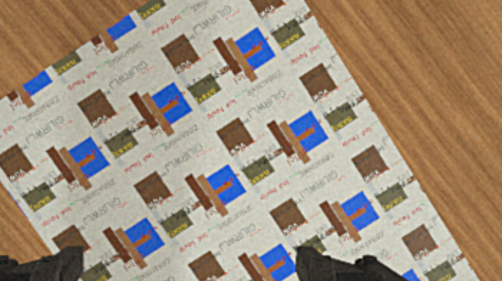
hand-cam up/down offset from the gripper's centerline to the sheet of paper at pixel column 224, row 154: up by 2.0 cm
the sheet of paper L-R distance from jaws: right by 1.4 cm
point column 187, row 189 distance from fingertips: 11.1 cm
